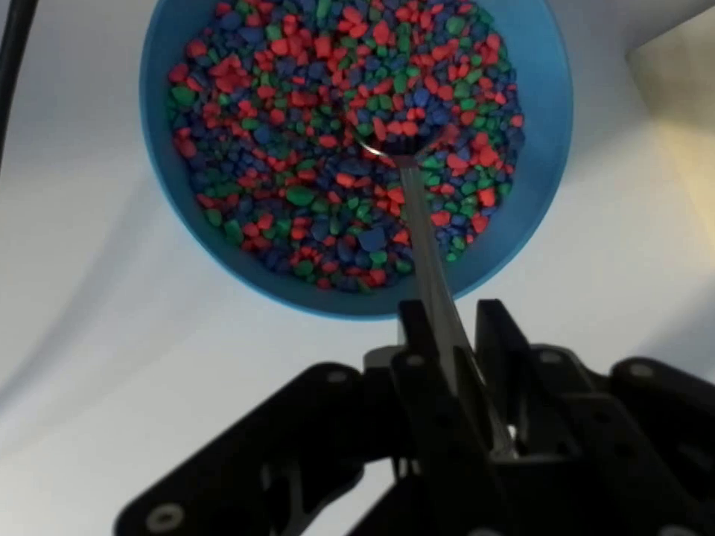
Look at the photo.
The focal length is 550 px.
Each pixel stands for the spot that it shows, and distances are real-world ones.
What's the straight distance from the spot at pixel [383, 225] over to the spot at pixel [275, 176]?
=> about 0.053 m
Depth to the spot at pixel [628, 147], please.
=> about 0.305 m
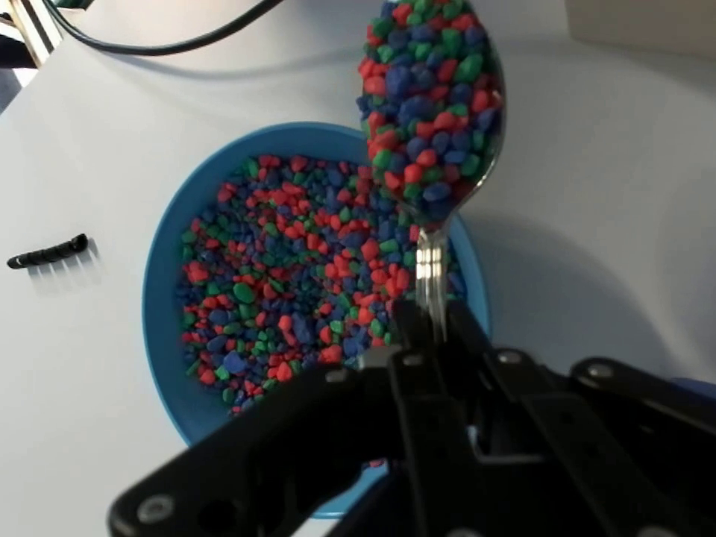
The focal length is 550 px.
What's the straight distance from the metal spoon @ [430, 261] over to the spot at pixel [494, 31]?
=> about 0.160 m
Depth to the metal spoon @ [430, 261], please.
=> about 0.161 m
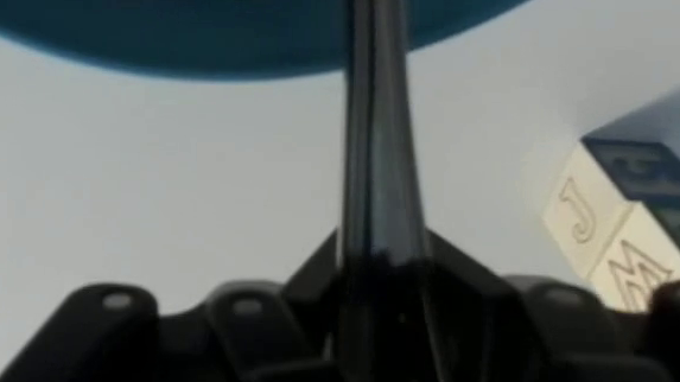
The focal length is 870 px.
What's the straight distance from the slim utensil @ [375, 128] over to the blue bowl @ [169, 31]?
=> about 0.040 m
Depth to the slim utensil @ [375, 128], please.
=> about 0.150 m
